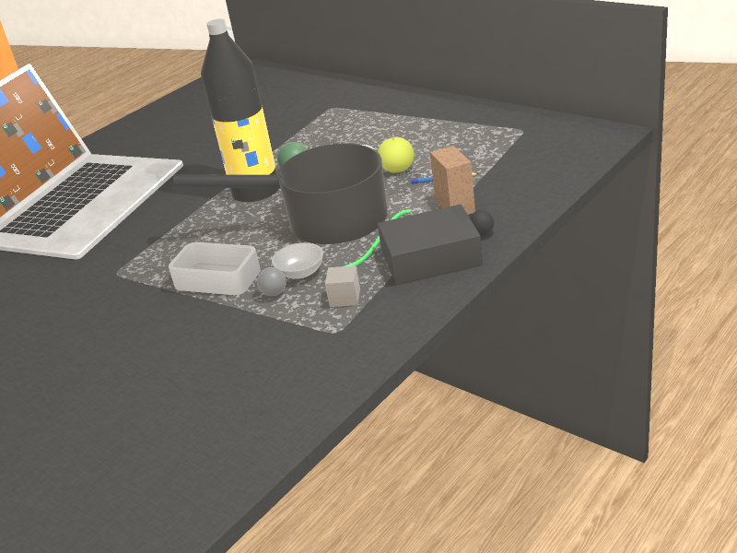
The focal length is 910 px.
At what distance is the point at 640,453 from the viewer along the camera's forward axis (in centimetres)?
208.1

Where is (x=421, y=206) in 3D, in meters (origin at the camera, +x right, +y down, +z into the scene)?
(0.088, -0.116, 1.509)

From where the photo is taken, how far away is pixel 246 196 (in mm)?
1603

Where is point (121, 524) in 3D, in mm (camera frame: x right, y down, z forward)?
(-278, 279, 1019)

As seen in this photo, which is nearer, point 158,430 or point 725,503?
point 158,430

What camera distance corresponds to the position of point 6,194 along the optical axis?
167.4 cm

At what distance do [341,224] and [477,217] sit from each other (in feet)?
0.70

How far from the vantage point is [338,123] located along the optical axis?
6.019 ft

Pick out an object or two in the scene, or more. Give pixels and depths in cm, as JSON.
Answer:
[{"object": "ball", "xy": [483, 221], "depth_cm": 138.5}, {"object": "box", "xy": [429, 243], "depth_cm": 131.6}, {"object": "block", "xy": [343, 286], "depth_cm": 128.6}, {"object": "bottle", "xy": [237, 111], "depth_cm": 151.3}]

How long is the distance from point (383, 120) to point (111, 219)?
569 mm

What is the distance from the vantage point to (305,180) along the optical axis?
5.078 ft

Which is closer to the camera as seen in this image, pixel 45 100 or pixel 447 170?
pixel 447 170

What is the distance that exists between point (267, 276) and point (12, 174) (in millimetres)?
660

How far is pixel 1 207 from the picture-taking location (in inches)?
65.28

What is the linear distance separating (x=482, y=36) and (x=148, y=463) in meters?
1.07

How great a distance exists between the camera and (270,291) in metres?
1.33

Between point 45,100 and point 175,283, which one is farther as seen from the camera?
point 45,100

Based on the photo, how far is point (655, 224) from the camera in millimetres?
1738
